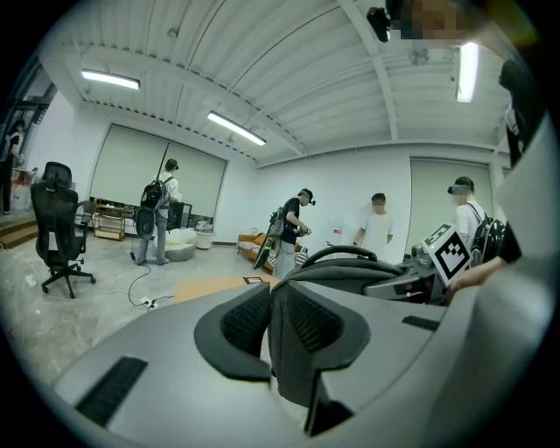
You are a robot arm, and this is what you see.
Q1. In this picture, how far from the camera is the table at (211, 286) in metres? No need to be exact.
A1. 0.9 m.

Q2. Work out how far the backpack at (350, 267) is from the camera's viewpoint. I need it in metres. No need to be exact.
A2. 0.2 m.

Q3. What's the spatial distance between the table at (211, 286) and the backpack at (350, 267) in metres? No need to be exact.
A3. 1.0 m.

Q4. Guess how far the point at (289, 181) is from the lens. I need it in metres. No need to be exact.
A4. 3.0 m.

